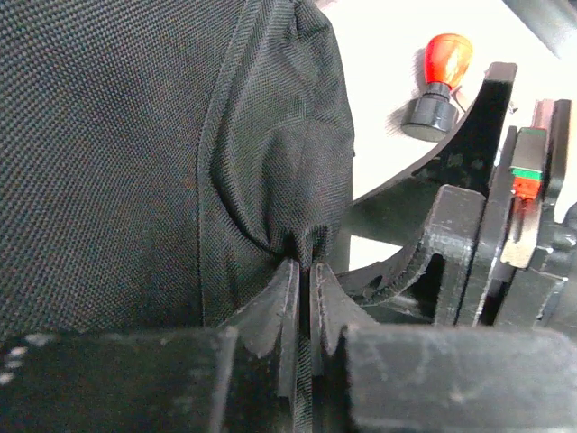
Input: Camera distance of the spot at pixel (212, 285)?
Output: Approx. 14.4 centimeters
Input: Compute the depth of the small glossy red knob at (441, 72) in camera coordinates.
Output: Approx. 28.7 centimeters
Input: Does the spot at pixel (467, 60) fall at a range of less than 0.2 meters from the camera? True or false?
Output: False
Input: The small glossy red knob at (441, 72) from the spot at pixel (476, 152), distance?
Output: Approx. 15.2 centimeters
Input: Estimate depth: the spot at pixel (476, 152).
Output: Approx. 16.4 centimeters
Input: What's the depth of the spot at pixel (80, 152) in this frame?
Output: Approx. 10.5 centimeters
